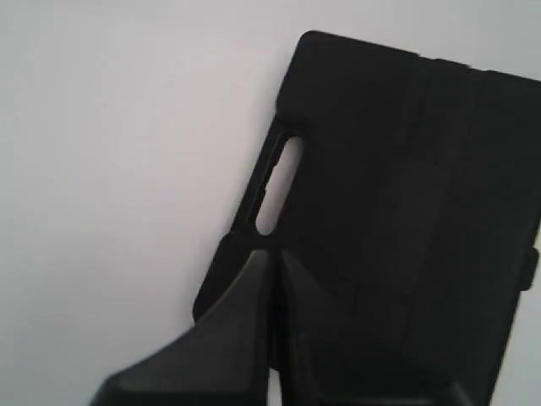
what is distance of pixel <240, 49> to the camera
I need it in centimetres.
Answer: 42.6 centimetres
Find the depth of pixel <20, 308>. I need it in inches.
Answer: 16.3 inches
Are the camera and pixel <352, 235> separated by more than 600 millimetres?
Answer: no
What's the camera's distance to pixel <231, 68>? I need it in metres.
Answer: 0.423 metres
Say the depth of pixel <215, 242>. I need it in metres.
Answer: 0.386 metres
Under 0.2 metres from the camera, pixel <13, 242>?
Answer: no
